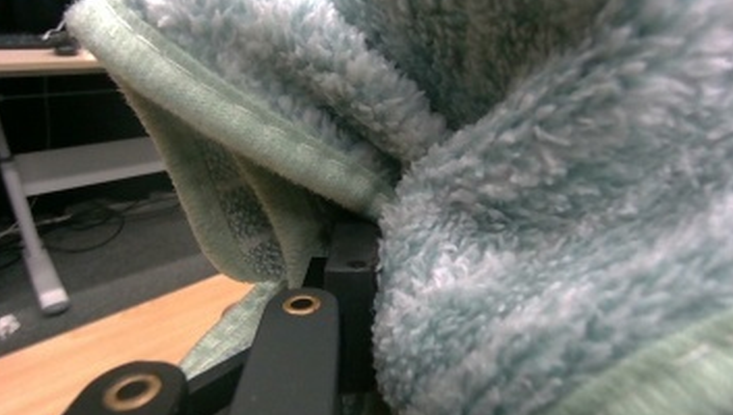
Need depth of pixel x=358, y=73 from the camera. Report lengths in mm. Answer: ~78 mm
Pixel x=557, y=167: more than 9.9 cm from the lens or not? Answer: No
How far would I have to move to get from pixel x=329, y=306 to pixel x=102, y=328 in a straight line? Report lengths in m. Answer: ~0.474 m
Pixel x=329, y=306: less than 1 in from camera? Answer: No
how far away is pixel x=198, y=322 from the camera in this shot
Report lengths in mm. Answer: ~477 mm
